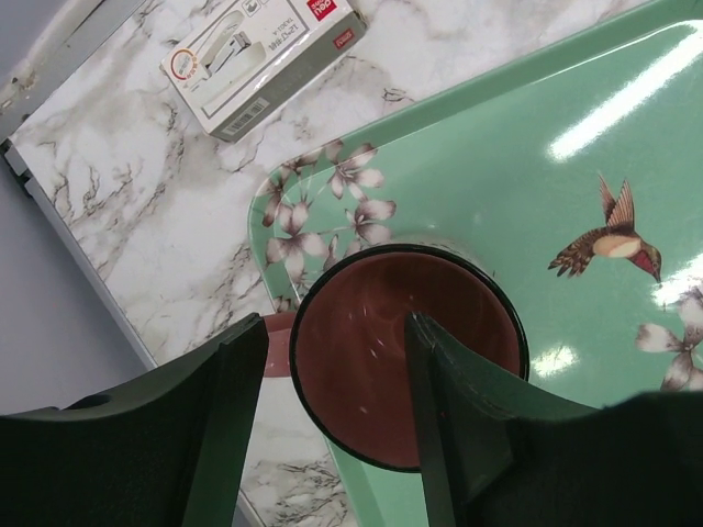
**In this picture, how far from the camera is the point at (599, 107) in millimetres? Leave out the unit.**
238

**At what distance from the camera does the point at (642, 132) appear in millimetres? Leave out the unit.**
236

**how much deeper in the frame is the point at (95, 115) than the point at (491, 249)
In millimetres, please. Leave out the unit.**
49

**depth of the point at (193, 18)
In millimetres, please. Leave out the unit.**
284

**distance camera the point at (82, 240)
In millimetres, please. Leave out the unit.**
321

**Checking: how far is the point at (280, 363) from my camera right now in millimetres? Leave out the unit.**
180

